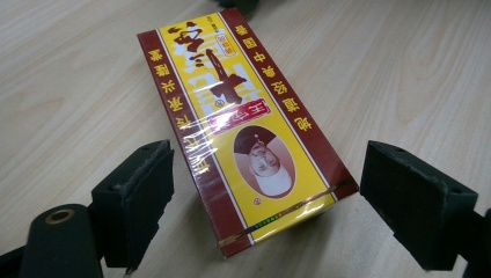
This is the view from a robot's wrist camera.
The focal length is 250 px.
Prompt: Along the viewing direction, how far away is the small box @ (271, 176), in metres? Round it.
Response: About 0.10 metres from the camera.

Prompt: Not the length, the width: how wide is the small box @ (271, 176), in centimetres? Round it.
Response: My estimate is 6 centimetres.

